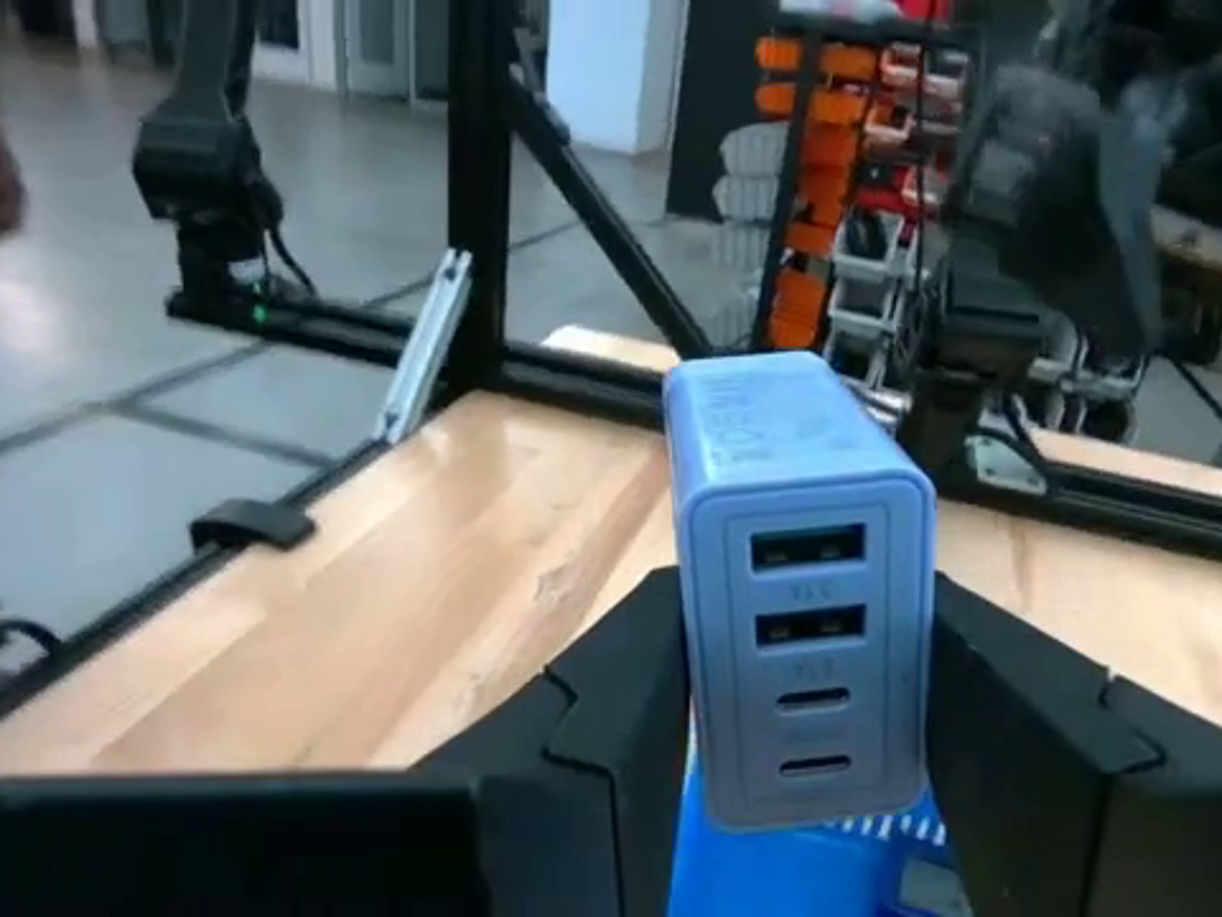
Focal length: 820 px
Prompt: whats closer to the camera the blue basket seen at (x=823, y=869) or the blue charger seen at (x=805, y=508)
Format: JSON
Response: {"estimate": "blue charger"}

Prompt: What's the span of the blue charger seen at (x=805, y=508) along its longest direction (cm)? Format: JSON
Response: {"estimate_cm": 6.2}

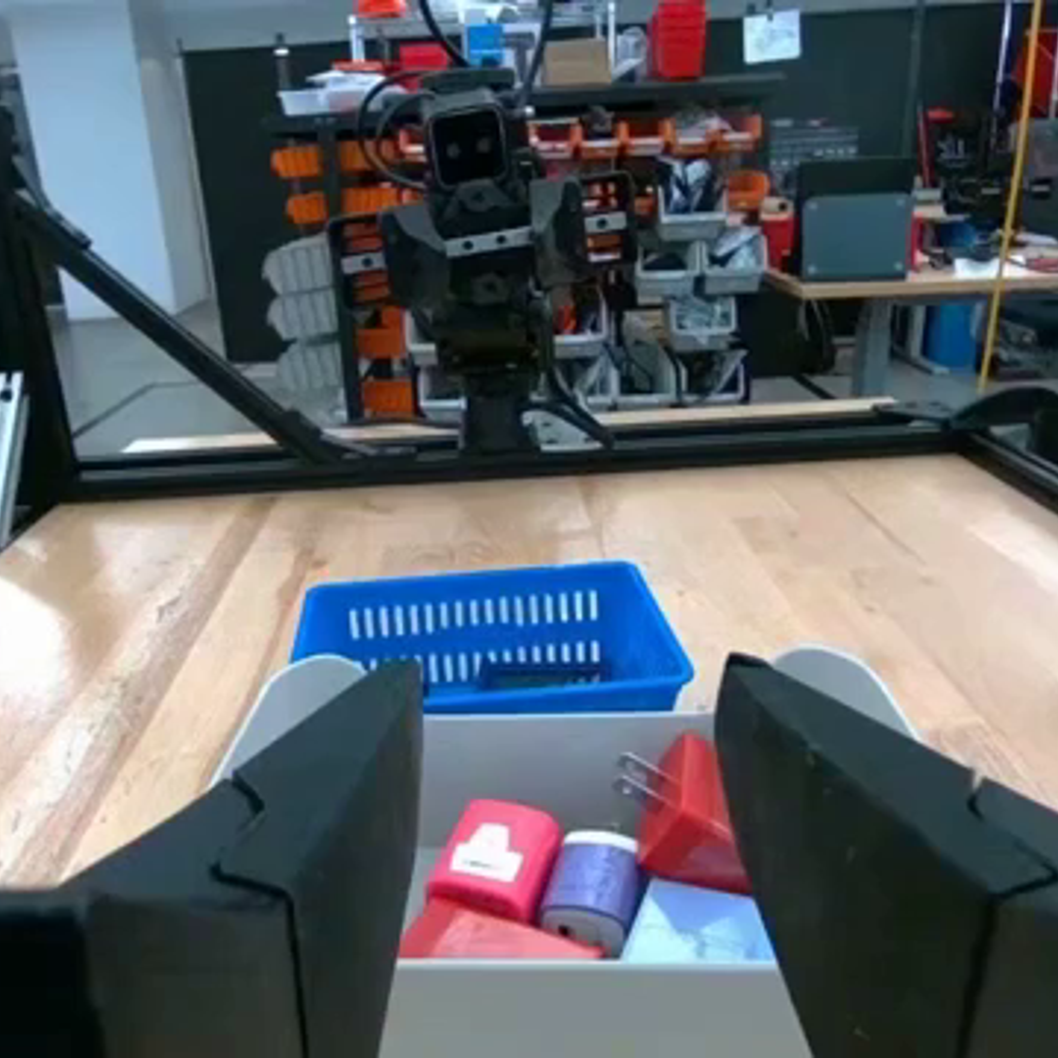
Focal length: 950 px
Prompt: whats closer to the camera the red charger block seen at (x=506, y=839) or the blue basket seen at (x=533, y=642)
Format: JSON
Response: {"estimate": "red charger block"}

